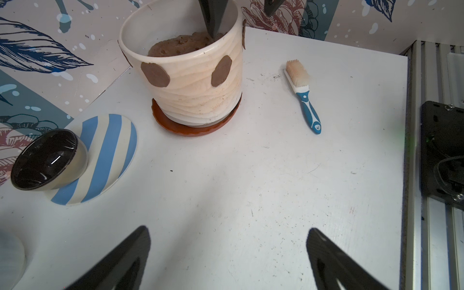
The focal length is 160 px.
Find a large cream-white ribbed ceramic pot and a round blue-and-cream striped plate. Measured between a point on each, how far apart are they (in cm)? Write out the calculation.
Large cream-white ribbed ceramic pot: at (200, 100), depth ≈ 26.0 cm
Round blue-and-cream striped plate: at (110, 150), depth ≈ 36.0 cm
Offset in the image plane ≈ 23.1 cm
Depth offset = 36.0 - 26.0 = 10.0 cm
Straight-line distance = √(offset in the image plane² + depth offset²) = √(23.1² + 10.0²) = 25.2 cm
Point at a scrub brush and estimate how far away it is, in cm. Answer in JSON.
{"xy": [301, 88], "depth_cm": 37.2}
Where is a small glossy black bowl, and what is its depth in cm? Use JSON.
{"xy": [47, 161], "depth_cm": 31.9}
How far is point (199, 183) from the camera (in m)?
0.31
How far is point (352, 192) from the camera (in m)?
0.28
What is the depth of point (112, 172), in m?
0.33
